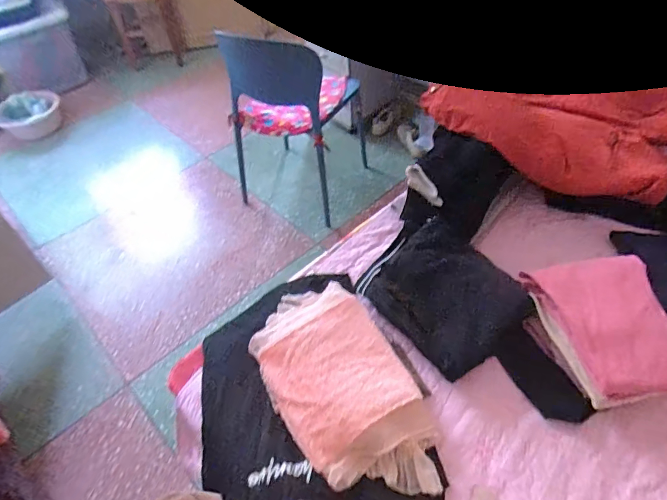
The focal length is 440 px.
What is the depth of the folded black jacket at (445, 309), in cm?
97.9
